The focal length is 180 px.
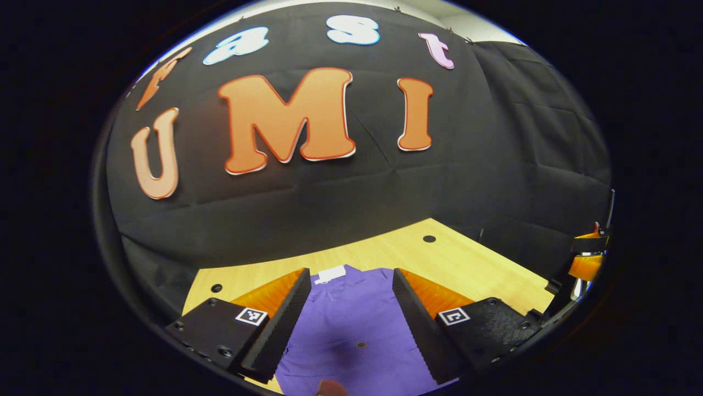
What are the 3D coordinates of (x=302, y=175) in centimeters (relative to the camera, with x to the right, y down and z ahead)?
(-13.9, -9.0, 49.1)

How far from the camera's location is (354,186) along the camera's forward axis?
0.56 m

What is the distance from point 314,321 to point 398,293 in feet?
1.12

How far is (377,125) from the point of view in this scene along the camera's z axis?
48.8cm

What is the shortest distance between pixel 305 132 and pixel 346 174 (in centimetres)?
19.0

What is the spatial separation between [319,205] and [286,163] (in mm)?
185

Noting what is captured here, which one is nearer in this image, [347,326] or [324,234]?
[347,326]

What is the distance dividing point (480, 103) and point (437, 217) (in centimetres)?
75.2

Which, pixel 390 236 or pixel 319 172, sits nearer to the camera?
pixel 319 172

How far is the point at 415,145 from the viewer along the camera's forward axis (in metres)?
0.56

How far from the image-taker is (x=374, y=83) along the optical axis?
428 millimetres

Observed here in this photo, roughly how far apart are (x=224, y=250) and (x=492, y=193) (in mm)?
1276

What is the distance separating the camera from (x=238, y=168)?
0.41 m

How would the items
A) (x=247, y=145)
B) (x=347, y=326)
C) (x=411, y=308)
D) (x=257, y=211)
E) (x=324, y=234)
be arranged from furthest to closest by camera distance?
(x=324, y=234) > (x=257, y=211) > (x=247, y=145) > (x=347, y=326) > (x=411, y=308)

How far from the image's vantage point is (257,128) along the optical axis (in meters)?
0.39

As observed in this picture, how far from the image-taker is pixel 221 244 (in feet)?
1.61

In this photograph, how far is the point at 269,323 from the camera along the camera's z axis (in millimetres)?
64

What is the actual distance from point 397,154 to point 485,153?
60.1 centimetres

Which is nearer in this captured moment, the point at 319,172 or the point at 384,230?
the point at 319,172

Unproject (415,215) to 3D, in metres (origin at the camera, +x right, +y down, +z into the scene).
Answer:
(0.278, 0.062, 0.717)

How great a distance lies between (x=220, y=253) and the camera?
50.6 centimetres

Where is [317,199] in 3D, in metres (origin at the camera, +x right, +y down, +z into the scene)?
(-0.103, -0.010, 0.542)

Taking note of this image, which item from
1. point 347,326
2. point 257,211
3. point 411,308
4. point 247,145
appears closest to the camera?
point 411,308
